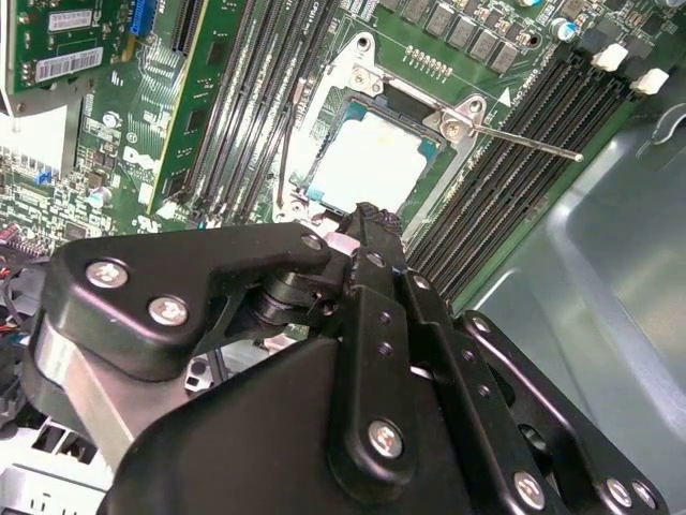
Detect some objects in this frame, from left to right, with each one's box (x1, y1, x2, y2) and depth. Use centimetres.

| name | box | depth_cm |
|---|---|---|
| green computer motherboard | [0, 0, 686, 307] | 18.7 |
| green RAM module | [149, 0, 244, 212] | 15.1 |

